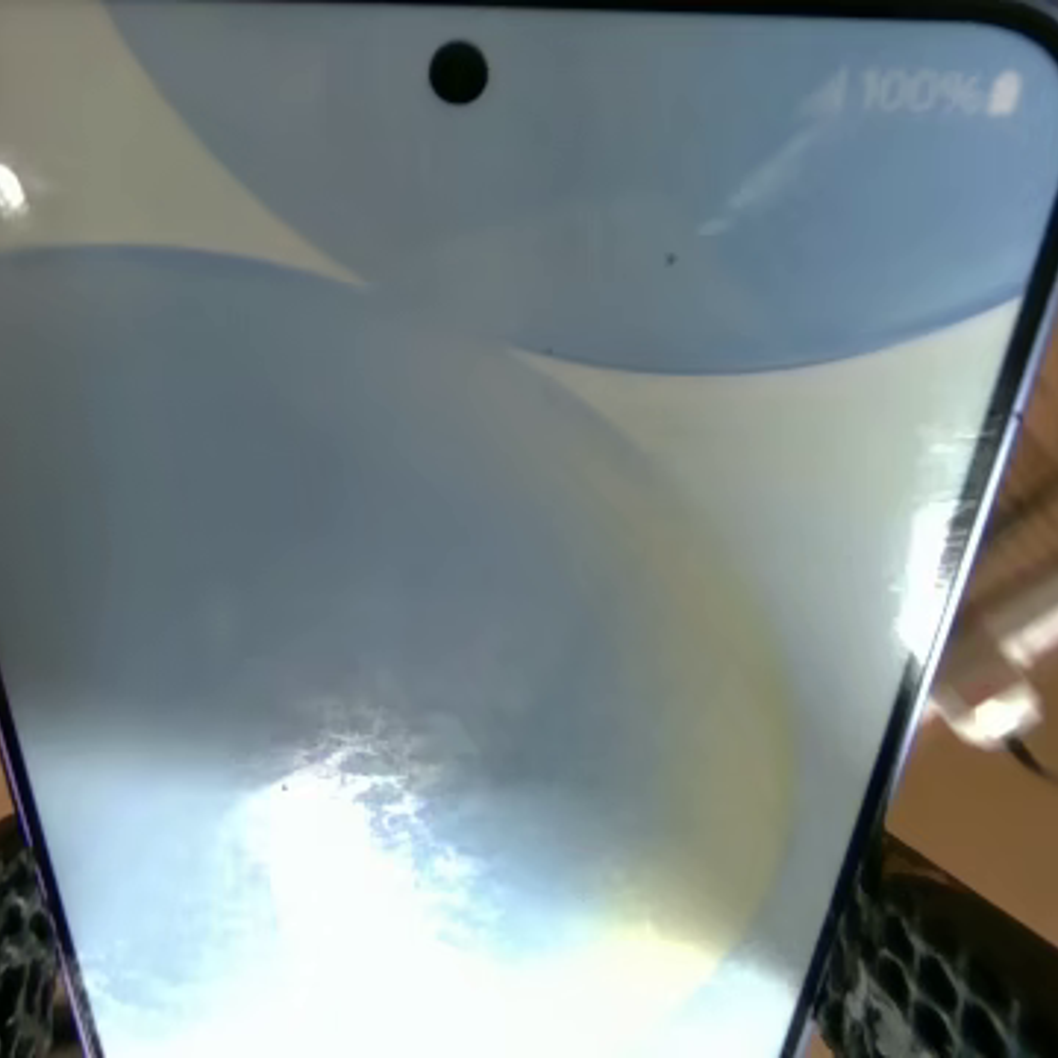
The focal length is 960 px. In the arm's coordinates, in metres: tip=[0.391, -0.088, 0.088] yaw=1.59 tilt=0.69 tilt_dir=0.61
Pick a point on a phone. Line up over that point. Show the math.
Phone: at (468, 333)
Where the gripper would land: (451, 868)
Gap right in the picture ≈ 0.011 m
Gap up in the picture ≈ 0.052 m
Picture right, in the arm's axes = (cos(yaw), sin(yaw)) = (cos(1.59), sin(1.59)) = (-0.019, 1.000)
Picture up, in the arm's axes = (-sin(yaw), cos(yaw)) = (-1.000, -0.019)
Move = gap right * picture right + gap up * picture up = 0.011 * (-0.019, 1.000) + 0.052 * (-1.000, -0.019) = (-0.052, 0.010) m
Target = tip + move = (0.391, -0.088) + (-0.052, 0.010) = (0.339, -0.078) m
Distance to move = sqrt((-0.052)^2 + 0.010^2) = 0.053 m
Lined up already (within 0.02 m)? 0.053 >= 0.02, so no
